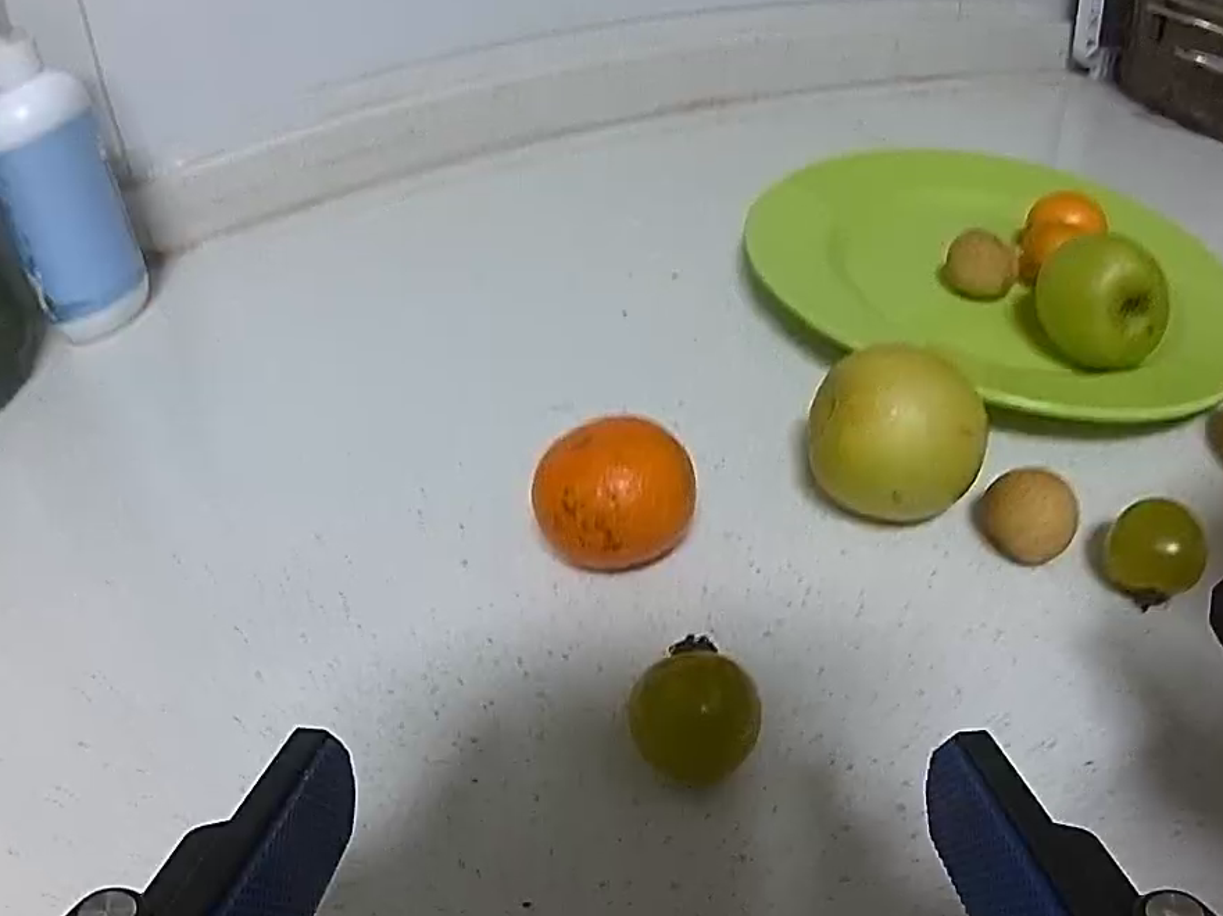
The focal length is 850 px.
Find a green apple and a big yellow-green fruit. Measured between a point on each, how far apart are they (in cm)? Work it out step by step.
Green apple: pixel (1102, 300), depth ≈ 25.0 cm
Big yellow-green fruit: pixel (897, 432), depth ≈ 20.8 cm
Offset across the image ≈ 10.4 cm
Depth offset = 25.0 − 20.8 = 4.2 cm
Distance = √(offset across the image² + depth offset²) = √(10.4² + 4.2²) = 11.2 cm
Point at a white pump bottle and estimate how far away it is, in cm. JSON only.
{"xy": [61, 182], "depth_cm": 29.6}
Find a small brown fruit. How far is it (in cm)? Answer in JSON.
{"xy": [980, 261], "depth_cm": 29.7}
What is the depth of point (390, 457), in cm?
27.1
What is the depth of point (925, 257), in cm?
33.9
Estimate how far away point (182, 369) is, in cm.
32.3
